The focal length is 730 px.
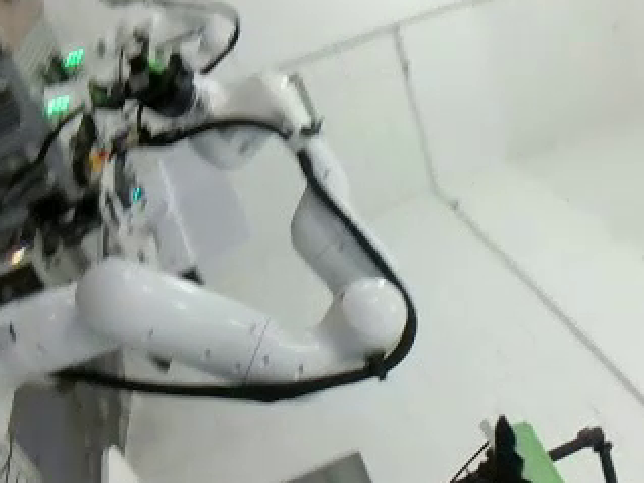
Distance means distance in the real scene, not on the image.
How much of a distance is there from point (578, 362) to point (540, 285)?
0.567 metres

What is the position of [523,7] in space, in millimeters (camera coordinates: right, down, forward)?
(1148, -1352, 3925)

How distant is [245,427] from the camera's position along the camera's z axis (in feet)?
10.713

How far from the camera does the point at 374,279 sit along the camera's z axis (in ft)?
3.188

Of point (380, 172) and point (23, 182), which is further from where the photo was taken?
point (380, 172)

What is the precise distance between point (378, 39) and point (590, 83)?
53.25 inches

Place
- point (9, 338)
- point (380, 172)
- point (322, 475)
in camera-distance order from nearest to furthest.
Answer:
1. point (9, 338)
2. point (322, 475)
3. point (380, 172)

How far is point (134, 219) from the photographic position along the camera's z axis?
112.62 inches

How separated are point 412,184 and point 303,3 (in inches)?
50.47

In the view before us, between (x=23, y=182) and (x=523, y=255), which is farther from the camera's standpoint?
(x=523, y=255)

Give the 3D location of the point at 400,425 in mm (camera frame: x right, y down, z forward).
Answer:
(328, 762, 2943)

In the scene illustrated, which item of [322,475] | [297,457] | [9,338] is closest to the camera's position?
[9,338]

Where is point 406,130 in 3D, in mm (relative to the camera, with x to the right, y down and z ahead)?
(495, -654, 4210)

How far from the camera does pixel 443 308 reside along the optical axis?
3476mm

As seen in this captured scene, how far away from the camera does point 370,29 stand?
3.902m

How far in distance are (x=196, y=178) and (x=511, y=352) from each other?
1519mm

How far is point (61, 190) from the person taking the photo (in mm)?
2581

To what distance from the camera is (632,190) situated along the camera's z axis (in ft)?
12.136

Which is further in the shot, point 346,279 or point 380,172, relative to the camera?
point 380,172

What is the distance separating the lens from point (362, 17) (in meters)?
3.866

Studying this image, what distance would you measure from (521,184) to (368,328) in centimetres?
341.3

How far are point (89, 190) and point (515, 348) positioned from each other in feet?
6.167

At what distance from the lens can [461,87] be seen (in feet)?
13.540
